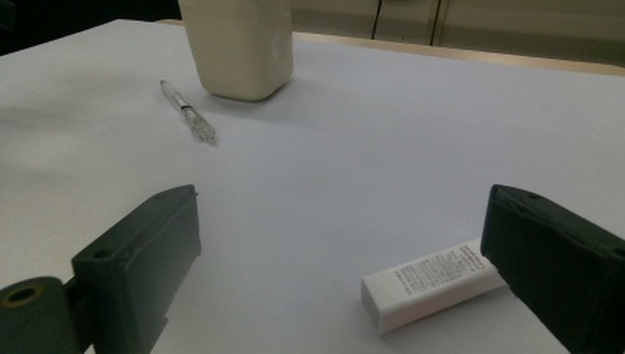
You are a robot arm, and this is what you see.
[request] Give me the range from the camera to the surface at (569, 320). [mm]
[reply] 69 mm
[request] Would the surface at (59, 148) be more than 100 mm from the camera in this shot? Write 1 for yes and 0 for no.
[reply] 1
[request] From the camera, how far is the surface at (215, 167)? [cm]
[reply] 24 cm
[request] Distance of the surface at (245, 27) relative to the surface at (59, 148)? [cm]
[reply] 19 cm
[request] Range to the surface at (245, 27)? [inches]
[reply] 10 in
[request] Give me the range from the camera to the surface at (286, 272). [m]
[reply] 0.17 m
